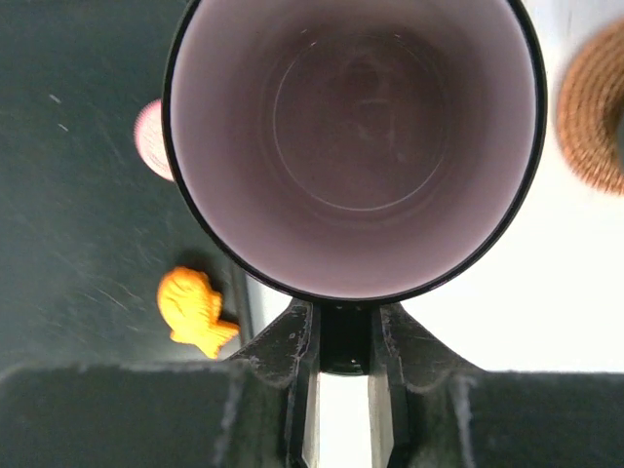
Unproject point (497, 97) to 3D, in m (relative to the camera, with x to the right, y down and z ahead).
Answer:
(0.045, -0.033, 0.098)

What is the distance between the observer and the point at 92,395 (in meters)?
0.034

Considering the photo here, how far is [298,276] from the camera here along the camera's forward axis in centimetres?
10.5

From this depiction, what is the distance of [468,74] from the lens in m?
0.111

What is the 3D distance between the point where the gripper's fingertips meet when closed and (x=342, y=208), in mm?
26

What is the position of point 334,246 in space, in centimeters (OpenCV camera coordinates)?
(0.7, 0.4, 12.4)

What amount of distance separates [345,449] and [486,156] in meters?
0.077

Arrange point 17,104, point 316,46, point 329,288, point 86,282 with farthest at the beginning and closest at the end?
point 86,282
point 17,104
point 316,46
point 329,288

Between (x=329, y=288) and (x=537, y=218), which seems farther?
(x=537, y=218)

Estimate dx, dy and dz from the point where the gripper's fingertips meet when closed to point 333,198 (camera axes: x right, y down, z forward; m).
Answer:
(-0.005, -0.030, 0.003)

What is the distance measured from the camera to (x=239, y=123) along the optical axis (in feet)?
0.402

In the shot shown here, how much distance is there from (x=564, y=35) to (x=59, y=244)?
315mm

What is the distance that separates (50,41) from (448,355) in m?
0.269

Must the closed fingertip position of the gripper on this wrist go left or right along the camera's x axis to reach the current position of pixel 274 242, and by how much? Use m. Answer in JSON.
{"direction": "left", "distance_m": 0.023}

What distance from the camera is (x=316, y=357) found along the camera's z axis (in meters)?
0.079

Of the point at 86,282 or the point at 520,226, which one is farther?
the point at 86,282

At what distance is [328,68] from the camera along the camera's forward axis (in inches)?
5.69

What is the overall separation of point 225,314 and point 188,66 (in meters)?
0.199

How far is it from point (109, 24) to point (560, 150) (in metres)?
0.256

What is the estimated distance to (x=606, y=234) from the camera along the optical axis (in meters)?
0.230

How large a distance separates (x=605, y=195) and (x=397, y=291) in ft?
0.660

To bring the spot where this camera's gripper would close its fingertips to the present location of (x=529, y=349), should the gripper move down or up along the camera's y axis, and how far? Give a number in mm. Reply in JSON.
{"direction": "down", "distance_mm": 57}

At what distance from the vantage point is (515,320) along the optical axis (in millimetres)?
251

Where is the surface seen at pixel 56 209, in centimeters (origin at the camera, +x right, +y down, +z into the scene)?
(-15.5, -1.5, 27.0)

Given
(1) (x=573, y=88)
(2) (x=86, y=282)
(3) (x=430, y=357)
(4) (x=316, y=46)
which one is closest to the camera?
(3) (x=430, y=357)

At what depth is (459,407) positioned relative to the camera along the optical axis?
0.031 m

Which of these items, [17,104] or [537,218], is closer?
[537,218]
